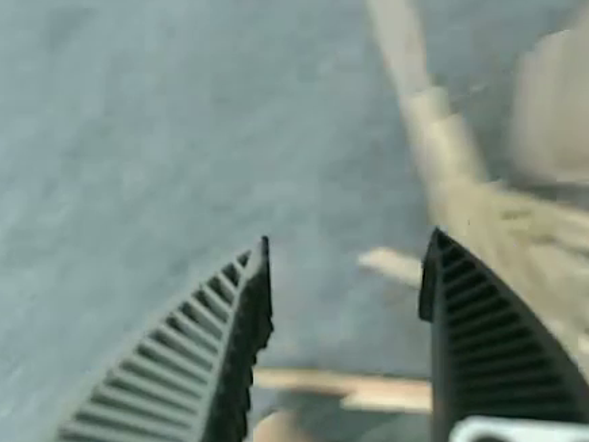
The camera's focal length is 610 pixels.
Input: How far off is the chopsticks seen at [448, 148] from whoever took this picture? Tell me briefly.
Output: I'd say 25.0 cm.
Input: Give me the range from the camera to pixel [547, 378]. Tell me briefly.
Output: That's 9.1 cm.
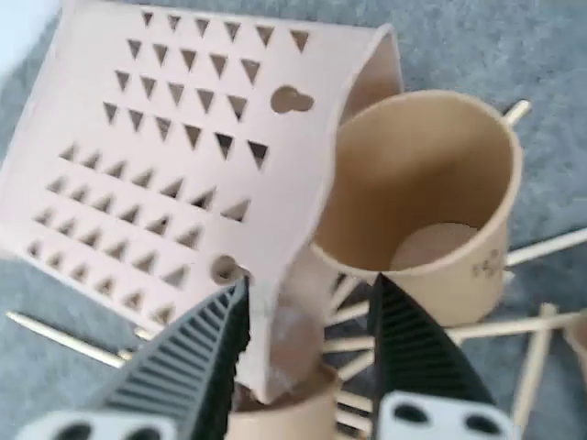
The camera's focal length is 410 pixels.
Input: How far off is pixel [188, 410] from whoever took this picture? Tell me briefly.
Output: I'd say 7.8 cm.
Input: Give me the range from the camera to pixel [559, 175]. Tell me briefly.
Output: That's 19.5 cm.
